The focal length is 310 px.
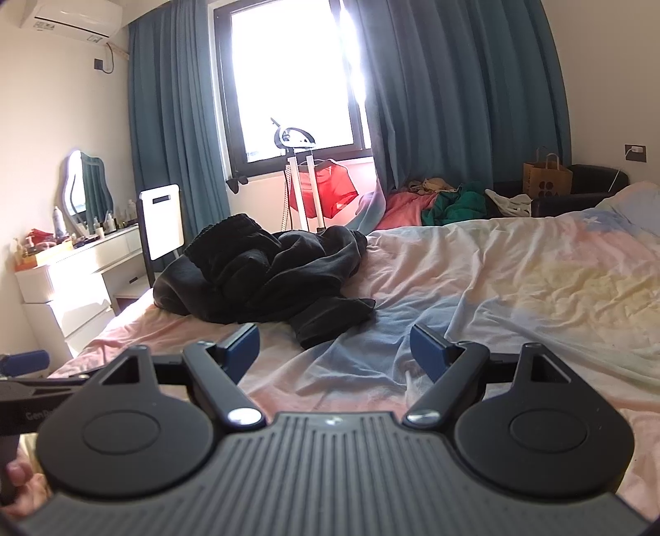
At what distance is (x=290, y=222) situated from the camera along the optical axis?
5.346 ft

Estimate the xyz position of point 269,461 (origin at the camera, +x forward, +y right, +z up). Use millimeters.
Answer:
(43, -11, -35)

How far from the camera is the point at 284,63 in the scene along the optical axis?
1788mm

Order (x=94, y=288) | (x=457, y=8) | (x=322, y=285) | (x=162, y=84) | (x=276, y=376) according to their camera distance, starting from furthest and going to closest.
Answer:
(x=162, y=84), (x=457, y=8), (x=94, y=288), (x=322, y=285), (x=276, y=376)

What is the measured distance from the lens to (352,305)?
1.498ft

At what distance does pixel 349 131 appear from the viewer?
1.896 metres

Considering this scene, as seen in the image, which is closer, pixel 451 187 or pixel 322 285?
pixel 322 285

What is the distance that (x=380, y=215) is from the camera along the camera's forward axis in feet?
4.961

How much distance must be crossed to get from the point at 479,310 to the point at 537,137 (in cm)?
174.4

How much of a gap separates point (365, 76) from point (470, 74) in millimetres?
649

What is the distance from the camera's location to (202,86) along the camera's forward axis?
1674 mm

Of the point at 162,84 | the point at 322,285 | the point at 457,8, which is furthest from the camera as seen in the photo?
the point at 162,84

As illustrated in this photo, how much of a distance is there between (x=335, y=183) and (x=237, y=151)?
35.14 inches

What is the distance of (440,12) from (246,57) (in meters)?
1.342

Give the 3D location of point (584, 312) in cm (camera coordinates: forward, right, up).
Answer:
(38.5, 41.6, -9.5)

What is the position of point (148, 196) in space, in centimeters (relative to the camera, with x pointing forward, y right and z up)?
(127.0, -91.2, 28.8)

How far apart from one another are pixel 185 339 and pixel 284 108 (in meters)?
1.815

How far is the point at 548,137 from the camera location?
1.524 metres

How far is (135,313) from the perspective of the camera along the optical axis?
581 millimetres

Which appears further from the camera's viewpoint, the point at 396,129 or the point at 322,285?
the point at 396,129

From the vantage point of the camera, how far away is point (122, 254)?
133.5 centimetres

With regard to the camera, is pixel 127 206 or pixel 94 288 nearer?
pixel 94 288

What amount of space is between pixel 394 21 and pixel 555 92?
1122mm
